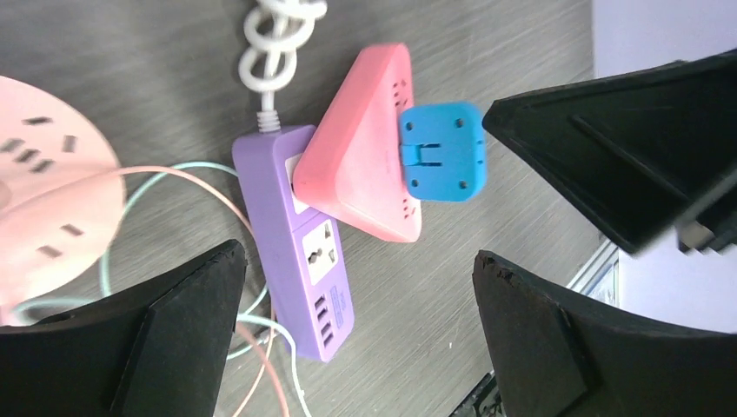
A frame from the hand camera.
Q1. Need to know the nearer one: the spot at pixel (246, 293) or the spot at pixel (430, 27).
A1. the spot at pixel (246, 293)

Q2. What's the difference between how far the spot at pixel (710, 47) is and how far the spot at pixel (317, 278) is from the camera? Roughly is fine.
A2. about 20 centimeters

Q3. Say which is more distant from the camera: the spot at pixel (409, 98) or the spot at pixel (495, 319).
A3. the spot at pixel (409, 98)

Q4. Quick one: depth of the spot at pixel (414, 217)? Roughly is fine.
A4. about 30 centimeters

Q5. How far is the spot at pixel (409, 98) from the spot at pixel (317, 278)? Roughly is fine.
A5. about 15 centimeters

Q6. Please estimate how far the spot at pixel (430, 27) lies from the spot at pixel (710, 47). Roughly is fine.
A6. about 38 centimeters

